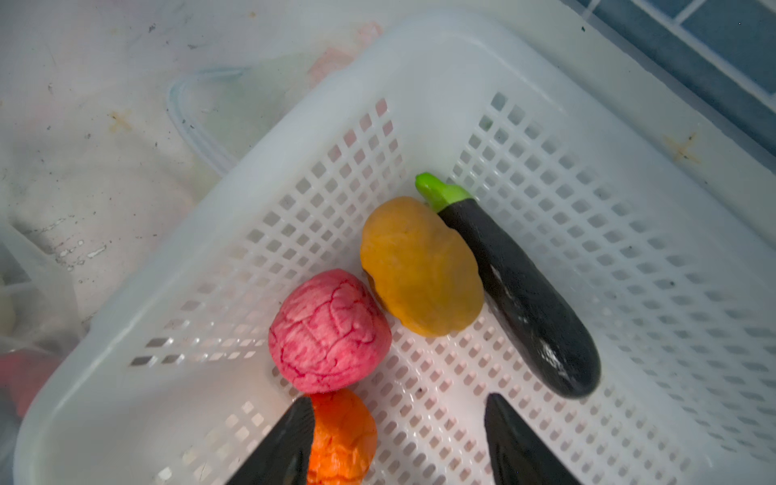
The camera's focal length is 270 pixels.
<question>After a horizontal flip of the picture, which one should I tell a viewer is the leftmost, the black eggplant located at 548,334 or the pink ball?</question>
<answer>The black eggplant.</answer>
<question>With left and right reversed by mistake, which of the black eggplant or the pink ball would be picked as 'the one on the right'?</question>
<answer>The pink ball.</answer>
<question>For a person standing where the camera is and facing the same way, which hand, right or left, is farther from the white basket located at 168,395?</question>
<answer>Right.</answer>
